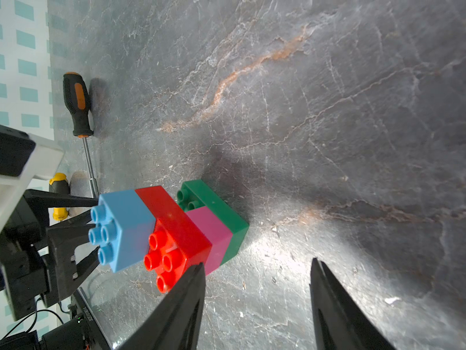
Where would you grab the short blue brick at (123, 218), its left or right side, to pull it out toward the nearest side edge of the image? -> left
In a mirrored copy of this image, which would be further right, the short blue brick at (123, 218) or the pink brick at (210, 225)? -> the short blue brick
